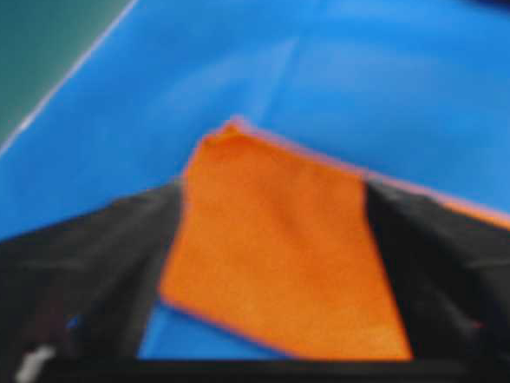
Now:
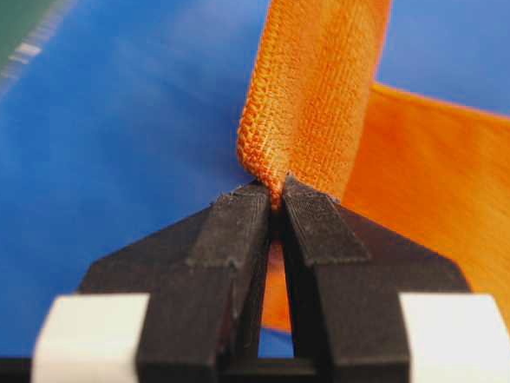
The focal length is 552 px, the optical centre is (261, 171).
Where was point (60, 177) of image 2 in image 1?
[50, 224]
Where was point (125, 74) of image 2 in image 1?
[107, 149]
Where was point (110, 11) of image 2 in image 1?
[98, 101]
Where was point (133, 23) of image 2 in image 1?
[116, 111]
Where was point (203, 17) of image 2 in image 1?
[172, 110]
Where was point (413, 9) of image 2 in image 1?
[333, 113]
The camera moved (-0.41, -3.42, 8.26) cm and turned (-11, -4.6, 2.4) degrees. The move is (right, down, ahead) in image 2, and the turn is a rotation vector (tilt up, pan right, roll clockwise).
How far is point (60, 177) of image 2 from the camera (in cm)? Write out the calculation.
In image 1: (50, 224)
Lens distortion: small
With the camera's turn undone = (50, 224) rotated by (11, 4.6, -2.4) degrees = (100, 125)
Disparity in y = 125 − 177 = -52 px
Pixels from centre = 125 − 171 = -46 px
Depth = (focal length × move down − pixels from centre × move ahead) / disparity = (552 × (-3.42) − (-46) × 8.26) / (-52) = (-1887.84 − (-379.96)) / (-52) = -1507.88 / (-52) = 29.0 cm
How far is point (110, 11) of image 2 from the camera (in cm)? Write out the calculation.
In image 1: (98, 101)
Lens distortion: small
With the camera's turn undone = (98, 101) rotated by (11, 4.6, -2.4) degrees = (134, -2)
Disparity in x = 134 − 110 = 24 px
Pixels from centre = 134 − 261 = -127 px
Depth = (focal length × move right − pixels from centre × move ahead) / disparity = (552 × (-0.41) − (-127) × 8.26) / 24 = (-226.32 − (-1049.02)) / 24 = 822.7 / 24 = 34.3 cm
